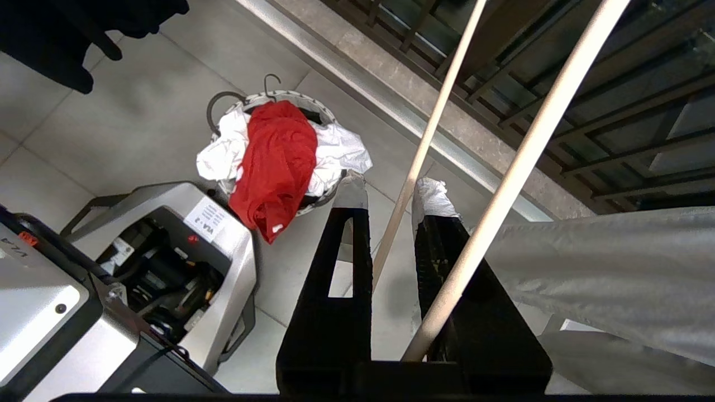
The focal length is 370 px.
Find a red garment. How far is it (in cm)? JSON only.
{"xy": [279, 158], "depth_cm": 100.9}
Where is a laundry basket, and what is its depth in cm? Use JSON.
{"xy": [314, 109], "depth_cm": 110.8}
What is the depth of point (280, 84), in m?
1.42
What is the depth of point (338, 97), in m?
1.45
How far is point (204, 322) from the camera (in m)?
1.06
